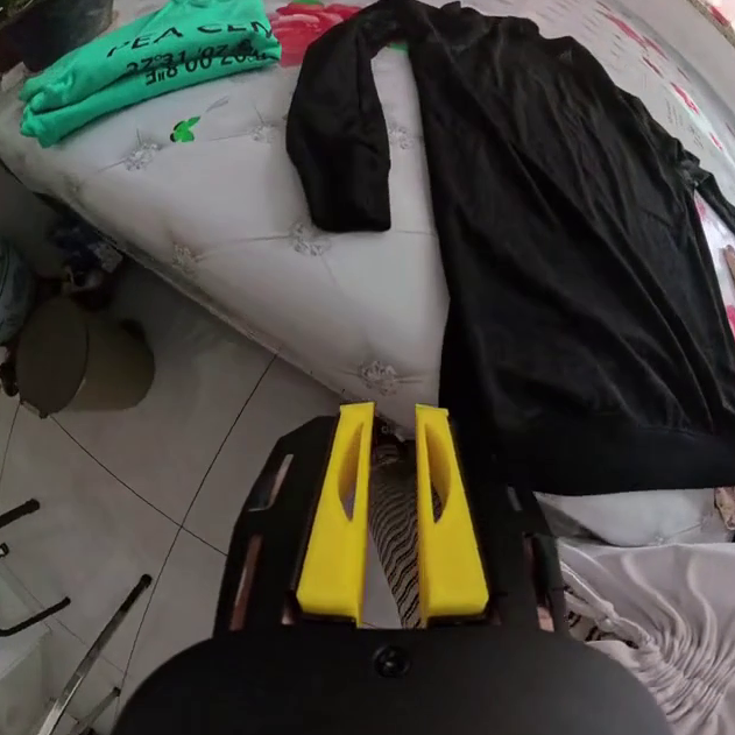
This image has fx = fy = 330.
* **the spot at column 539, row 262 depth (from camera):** 11.2 inches.
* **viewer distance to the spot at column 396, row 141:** 11.6 inches.
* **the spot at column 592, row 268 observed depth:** 11.9 inches.
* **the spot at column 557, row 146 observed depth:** 12.6 inches.
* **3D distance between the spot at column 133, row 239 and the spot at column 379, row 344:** 11.1 inches.
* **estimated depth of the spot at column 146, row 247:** 11.2 inches.
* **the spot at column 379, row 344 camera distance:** 10.3 inches.
